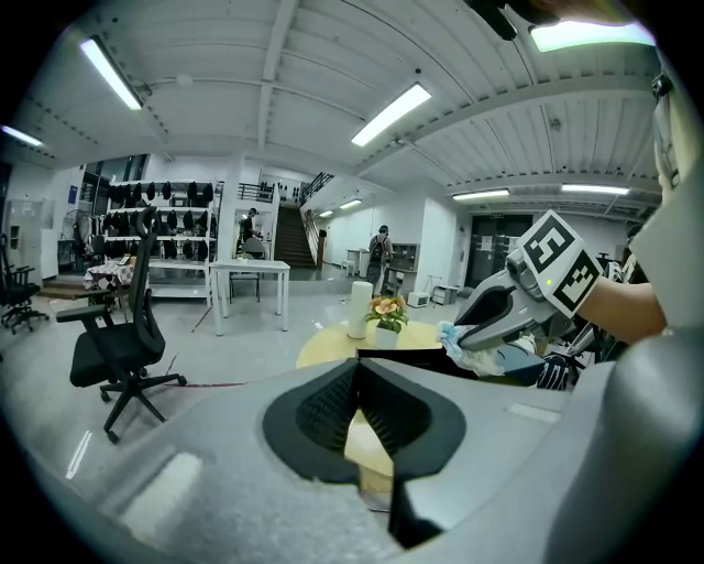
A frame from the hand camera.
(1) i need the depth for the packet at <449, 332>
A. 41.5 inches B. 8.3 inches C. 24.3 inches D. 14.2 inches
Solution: B.
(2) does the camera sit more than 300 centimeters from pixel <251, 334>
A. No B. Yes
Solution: A.
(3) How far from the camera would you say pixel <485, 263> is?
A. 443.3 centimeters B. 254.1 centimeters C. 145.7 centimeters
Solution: A.
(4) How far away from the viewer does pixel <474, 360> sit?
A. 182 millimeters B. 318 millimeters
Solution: A.
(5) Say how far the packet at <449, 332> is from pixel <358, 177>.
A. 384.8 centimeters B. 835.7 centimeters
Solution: A.
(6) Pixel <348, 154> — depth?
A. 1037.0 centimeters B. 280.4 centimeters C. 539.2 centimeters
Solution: B.
